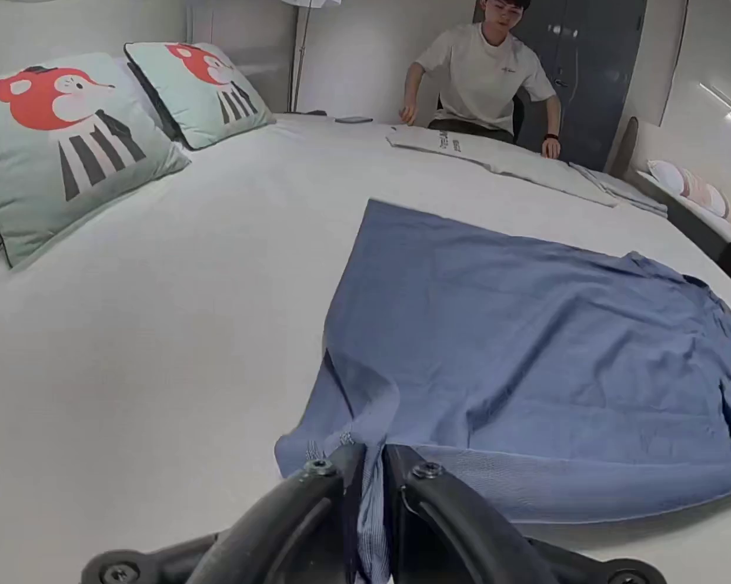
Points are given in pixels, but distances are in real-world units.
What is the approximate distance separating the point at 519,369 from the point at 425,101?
2.559 m

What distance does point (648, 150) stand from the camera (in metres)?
1.960

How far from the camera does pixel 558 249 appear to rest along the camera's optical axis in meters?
0.441

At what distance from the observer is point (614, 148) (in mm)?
2244

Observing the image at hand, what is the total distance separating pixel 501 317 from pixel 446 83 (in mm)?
1428

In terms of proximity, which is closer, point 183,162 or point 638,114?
point 183,162

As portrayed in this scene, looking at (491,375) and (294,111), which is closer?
(491,375)

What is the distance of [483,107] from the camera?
4.282 feet

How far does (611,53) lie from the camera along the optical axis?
176.8 centimetres

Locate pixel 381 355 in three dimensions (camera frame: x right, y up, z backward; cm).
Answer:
(1.3, -5.0, -25.9)

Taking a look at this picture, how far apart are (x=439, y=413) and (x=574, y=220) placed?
56.8 centimetres

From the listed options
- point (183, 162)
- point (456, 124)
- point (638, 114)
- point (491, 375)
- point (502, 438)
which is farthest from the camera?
point (638, 114)

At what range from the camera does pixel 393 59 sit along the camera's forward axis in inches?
84.69

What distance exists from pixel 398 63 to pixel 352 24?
0.482m

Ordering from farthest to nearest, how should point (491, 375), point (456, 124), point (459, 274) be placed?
point (456, 124), point (459, 274), point (491, 375)

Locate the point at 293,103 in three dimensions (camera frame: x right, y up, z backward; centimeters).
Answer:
(-58.3, 150.8, -237.8)

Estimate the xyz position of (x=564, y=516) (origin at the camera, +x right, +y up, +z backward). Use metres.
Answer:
(0.104, -0.118, -0.128)

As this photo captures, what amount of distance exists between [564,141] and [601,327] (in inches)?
110.89

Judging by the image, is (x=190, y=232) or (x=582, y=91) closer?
(x=190, y=232)

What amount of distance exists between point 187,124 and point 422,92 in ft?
6.849

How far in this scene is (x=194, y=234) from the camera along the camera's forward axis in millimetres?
390

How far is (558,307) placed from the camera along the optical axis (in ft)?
1.061

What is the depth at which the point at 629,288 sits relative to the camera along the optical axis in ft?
1.230
